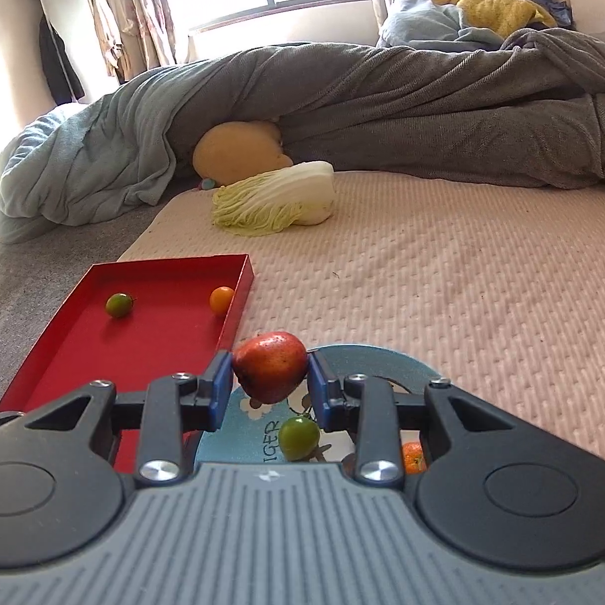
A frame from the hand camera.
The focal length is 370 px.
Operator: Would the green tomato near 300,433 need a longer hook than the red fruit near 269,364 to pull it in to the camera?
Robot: Yes.
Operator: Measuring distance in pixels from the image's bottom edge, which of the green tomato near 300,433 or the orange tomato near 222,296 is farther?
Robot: The orange tomato.
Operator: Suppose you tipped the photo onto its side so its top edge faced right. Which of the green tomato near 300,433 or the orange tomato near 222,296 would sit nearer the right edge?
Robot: The orange tomato.
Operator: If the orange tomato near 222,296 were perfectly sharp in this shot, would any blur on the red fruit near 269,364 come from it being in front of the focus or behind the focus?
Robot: In front of the focus.
